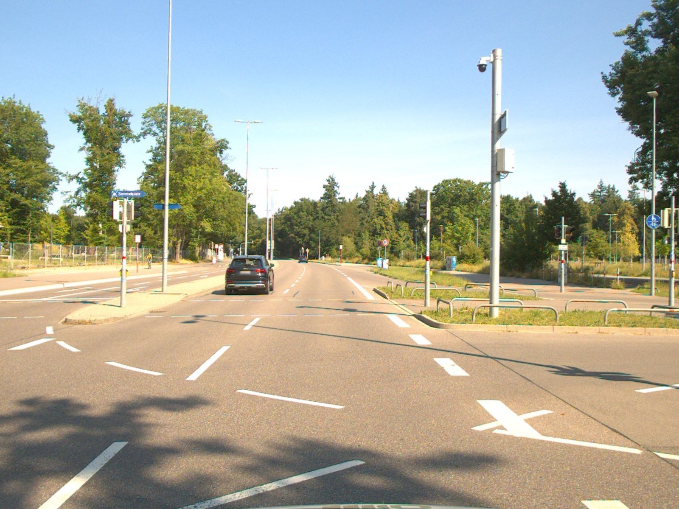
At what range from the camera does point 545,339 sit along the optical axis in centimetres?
1288

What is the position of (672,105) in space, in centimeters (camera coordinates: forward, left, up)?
(3539, -1722, 735)

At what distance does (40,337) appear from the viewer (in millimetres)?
12920

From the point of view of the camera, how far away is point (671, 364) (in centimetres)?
1010

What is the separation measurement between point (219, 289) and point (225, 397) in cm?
2489

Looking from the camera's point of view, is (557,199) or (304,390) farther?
(557,199)

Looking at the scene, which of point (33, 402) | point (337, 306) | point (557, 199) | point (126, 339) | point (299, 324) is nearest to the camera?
point (33, 402)

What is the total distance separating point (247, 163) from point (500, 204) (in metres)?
43.3

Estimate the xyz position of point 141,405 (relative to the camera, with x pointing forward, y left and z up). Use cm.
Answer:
(698, 201, -147)

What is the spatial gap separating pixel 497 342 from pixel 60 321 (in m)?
10.5

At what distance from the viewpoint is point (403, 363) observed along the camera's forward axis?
9.69 metres

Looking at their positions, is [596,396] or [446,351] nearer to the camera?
[596,396]

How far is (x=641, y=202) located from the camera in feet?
149

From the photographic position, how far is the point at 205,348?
11341 mm

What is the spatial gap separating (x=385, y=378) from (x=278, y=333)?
5232 millimetres

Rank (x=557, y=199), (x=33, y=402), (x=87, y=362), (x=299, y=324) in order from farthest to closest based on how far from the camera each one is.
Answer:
(x=557, y=199) > (x=299, y=324) > (x=87, y=362) > (x=33, y=402)

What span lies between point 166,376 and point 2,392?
6.31 feet

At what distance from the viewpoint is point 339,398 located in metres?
7.44

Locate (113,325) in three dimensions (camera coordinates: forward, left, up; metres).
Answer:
(15.57, 5.12, -1.54)

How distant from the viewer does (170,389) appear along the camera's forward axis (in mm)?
7819

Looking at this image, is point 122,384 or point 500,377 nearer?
point 122,384

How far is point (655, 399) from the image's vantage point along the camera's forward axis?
292 inches

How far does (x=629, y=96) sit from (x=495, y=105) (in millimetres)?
25361
